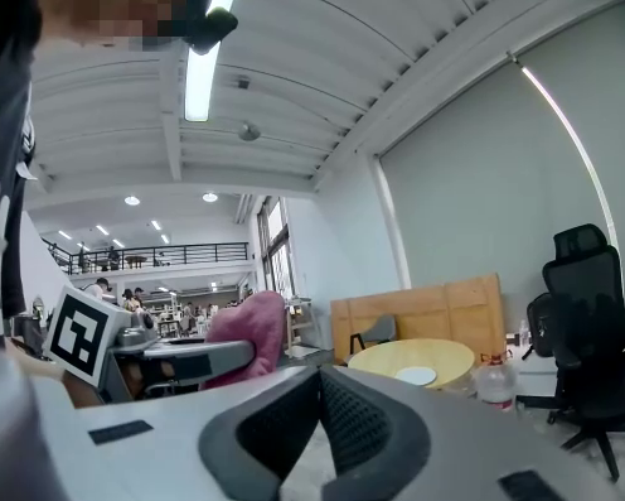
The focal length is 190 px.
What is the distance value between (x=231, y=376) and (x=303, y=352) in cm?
281.3

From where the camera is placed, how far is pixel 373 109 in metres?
1.788

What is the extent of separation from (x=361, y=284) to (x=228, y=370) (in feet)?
7.118

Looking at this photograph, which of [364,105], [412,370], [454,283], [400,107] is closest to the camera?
[412,370]

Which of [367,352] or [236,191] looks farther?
[236,191]

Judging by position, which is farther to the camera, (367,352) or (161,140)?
(161,140)

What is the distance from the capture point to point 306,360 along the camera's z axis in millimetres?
2250

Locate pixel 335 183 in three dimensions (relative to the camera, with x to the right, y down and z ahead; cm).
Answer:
(32.4, -95.0, 262.7)

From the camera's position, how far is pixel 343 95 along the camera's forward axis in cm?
166.3

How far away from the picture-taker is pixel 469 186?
1270 mm

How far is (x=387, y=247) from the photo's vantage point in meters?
1.853

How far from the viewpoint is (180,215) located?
503.4 centimetres

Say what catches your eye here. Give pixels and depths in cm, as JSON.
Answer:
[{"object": "table", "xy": [455, 355], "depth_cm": 63.2}, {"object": "cloth", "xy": [246, 333], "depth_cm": 17.9}, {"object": "plate", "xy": [417, 374], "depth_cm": 57.0}]

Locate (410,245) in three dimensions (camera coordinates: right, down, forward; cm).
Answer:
(99.2, -6.5, 180.0)

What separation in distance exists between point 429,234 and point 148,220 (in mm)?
6637

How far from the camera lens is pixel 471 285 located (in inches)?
42.49

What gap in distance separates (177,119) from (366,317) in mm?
2773

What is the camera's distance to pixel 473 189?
124.4 centimetres
